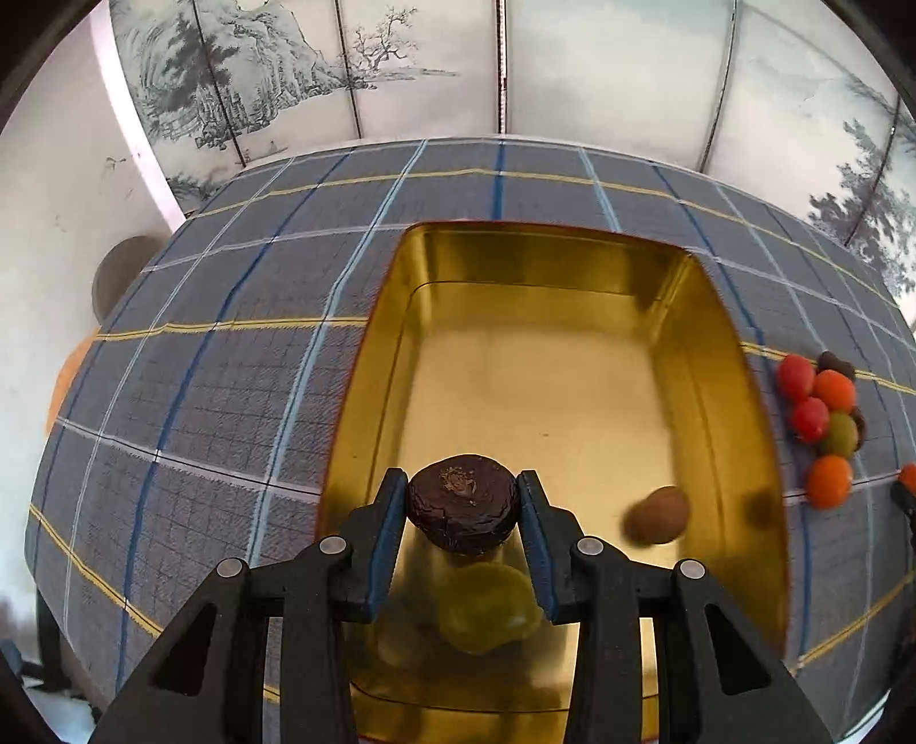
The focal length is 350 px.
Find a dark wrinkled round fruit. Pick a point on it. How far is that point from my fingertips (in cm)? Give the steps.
Where the fingertips would meet: at (458, 478), depth ≈ 13.1 cm
Dark wrinkled round fruit: at (461, 502), depth ≈ 10.3 cm
Forward = object depth − fingertip depth = 10.3 − 13.1 = -2.8 cm
Right of the fingertips ≈ 0.1 cm
Down from the fingertips ≈ 0.1 cm
Straight-line distance = √(forward² + right² + down²) = √((-2.8)² + 0.1² + 0.1²) = 2.8 cm
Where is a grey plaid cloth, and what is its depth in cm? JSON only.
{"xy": [229, 367], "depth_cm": 19.9}
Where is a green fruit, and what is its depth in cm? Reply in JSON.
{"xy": [487, 610], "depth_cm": 9.9}
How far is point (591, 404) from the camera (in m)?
0.17
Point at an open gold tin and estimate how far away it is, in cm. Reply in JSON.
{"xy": [550, 246], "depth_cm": 18.8}
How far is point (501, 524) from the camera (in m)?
0.10
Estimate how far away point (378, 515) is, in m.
0.09
